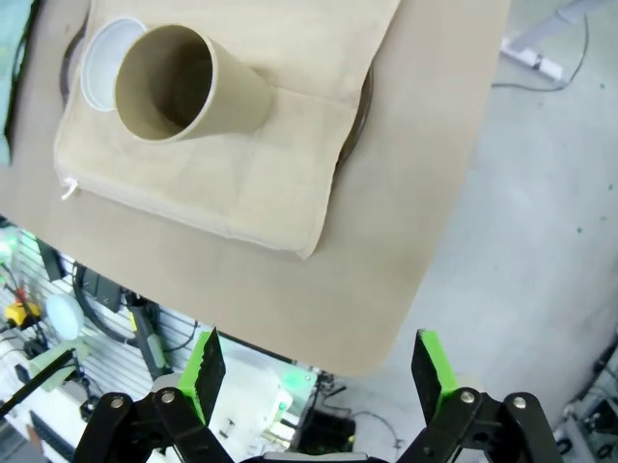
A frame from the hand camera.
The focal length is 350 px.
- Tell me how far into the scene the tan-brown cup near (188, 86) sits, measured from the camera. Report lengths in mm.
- 307 mm
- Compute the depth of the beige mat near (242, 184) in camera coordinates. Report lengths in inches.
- 14.4 in
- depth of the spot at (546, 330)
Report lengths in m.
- 1.270 m
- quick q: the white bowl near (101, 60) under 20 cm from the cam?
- No
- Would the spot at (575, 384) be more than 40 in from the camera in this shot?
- Yes
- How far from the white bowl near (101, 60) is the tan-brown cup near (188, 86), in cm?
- 15.3 cm
